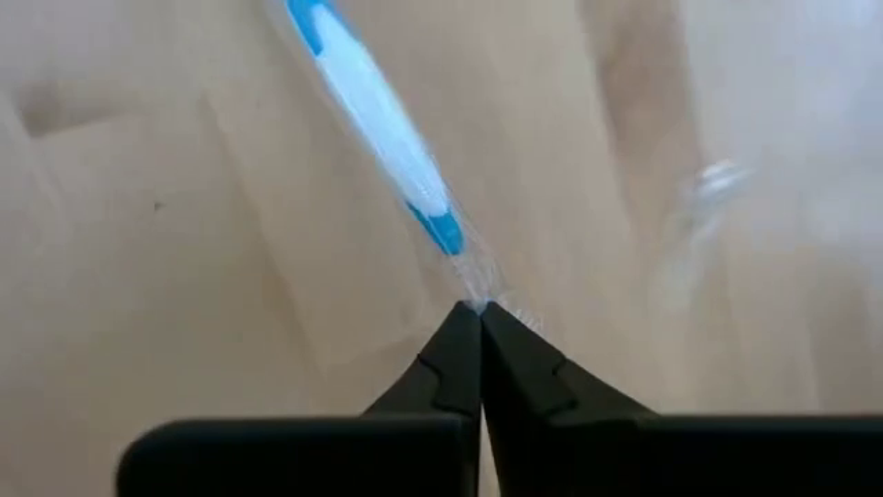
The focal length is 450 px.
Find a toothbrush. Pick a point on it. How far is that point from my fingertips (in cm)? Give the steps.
Where the fingertips would meet: pixel (482, 321), depth ≈ 10.9 cm
Toothbrush: pixel (353, 78), depth ≈ 14.9 cm
Ahead = object depth − fingertip depth = 14.9 − 10.9 = 4.0 cm
Right of the fingertips ≈ -3.9 cm
Down from the fingertips ≈ -7.4 cm
Straight-line distance = √(ahead² + right² + down²) = √(4.0² + (-3.9)² + (-7.4)²) = 9.3 cm
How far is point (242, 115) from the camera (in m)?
0.140
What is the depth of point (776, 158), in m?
0.212
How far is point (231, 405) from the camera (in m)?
0.149
